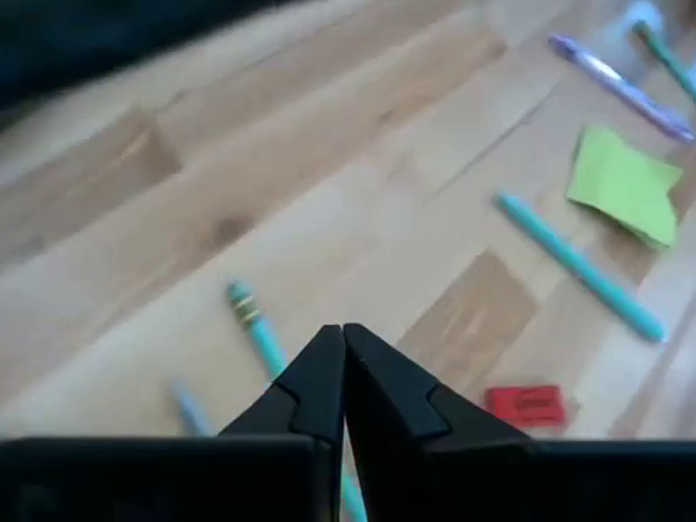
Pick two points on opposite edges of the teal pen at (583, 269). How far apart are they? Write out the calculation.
True span ≈ 13.8 cm
Opposite edges: (499, 195), (665, 340)
Apparent span = √((665 − 499)² + (340 − 195)²) = 220 px
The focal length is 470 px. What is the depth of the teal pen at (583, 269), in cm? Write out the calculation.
Distance = focal length × true span ÷ apparent span = 470 × 13.8 ÷ 220 = 29.5 cm
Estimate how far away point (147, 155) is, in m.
0.22
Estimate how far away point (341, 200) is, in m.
0.25
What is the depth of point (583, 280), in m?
0.29
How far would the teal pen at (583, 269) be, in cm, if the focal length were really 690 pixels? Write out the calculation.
Distance = focal length × true span ÷ apparent span = 690 × 13.8 ÷ 220 = 43.3 cm
